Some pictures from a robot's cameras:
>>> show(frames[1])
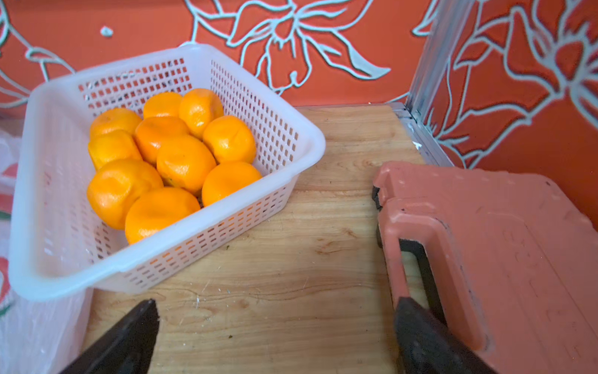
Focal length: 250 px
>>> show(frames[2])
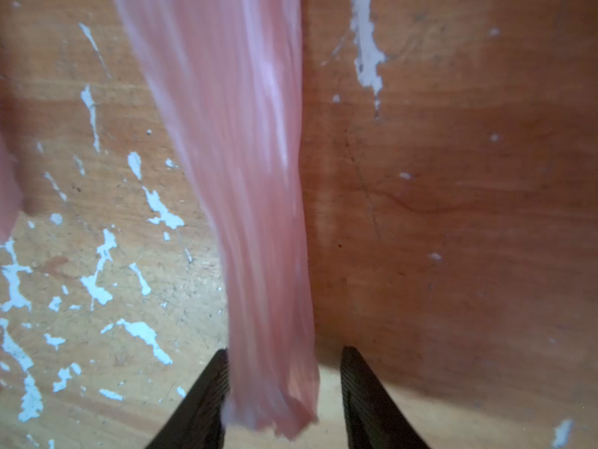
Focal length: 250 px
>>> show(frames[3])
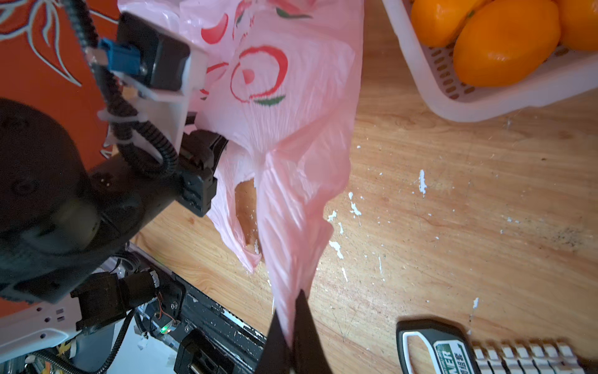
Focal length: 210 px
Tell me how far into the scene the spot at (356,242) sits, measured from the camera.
30.1 centimeters

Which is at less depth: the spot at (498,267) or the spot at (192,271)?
The spot at (498,267)

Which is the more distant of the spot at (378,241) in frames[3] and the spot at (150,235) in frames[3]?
The spot at (150,235) in frames[3]

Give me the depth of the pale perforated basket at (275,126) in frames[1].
30.1 centimeters

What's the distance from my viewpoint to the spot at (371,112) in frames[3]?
29.9 centimeters

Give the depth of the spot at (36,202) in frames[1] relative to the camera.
19.5 centimeters

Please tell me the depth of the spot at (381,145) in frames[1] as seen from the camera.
42.9 centimeters

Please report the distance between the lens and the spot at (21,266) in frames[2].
12.1 centimeters

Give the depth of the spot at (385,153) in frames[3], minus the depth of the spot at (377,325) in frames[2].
19.4 centimeters

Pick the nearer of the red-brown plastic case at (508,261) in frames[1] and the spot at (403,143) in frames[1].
The red-brown plastic case at (508,261) in frames[1]

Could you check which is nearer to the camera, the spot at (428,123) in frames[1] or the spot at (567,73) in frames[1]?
The spot at (567,73) in frames[1]

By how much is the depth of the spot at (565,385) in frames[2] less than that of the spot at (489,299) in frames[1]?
12.8 centimeters

